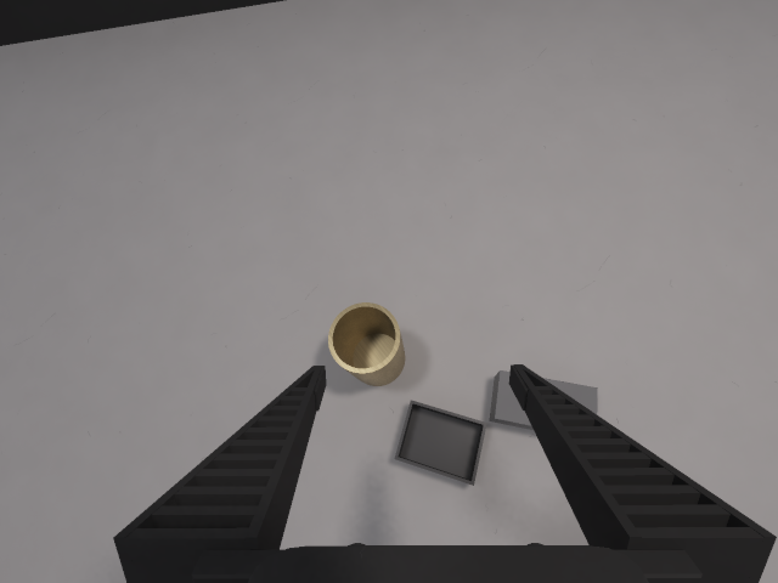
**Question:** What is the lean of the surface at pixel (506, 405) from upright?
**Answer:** roughly 90 degrees

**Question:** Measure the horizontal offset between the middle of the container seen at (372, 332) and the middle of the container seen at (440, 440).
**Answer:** roughly 0.112 metres

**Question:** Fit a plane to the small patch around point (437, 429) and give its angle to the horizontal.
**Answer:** roughly 0 degrees

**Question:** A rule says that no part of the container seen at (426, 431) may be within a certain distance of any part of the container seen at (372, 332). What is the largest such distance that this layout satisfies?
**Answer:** roughly 0.030 metres

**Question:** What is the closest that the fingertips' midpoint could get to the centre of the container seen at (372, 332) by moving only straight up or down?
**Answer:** roughly 0.088 metres

